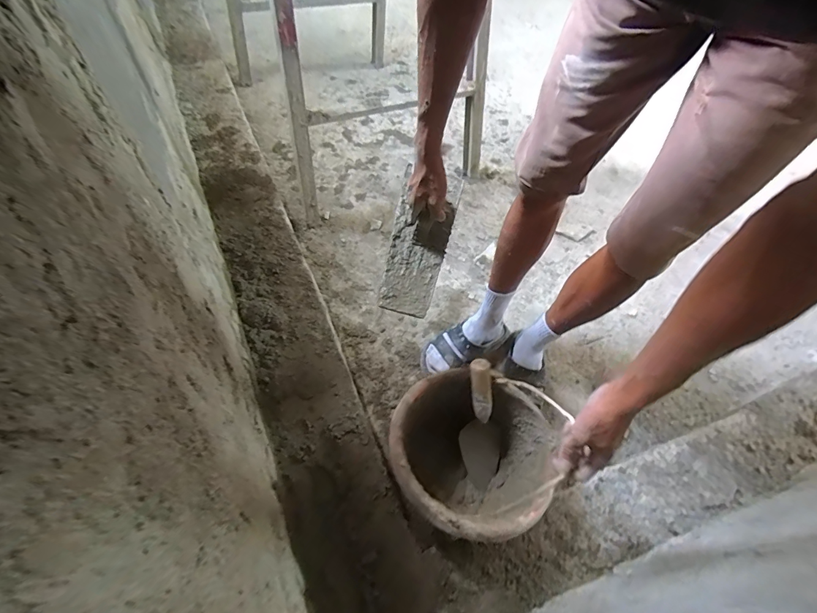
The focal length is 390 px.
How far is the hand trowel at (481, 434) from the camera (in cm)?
75.9
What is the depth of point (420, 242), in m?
0.638
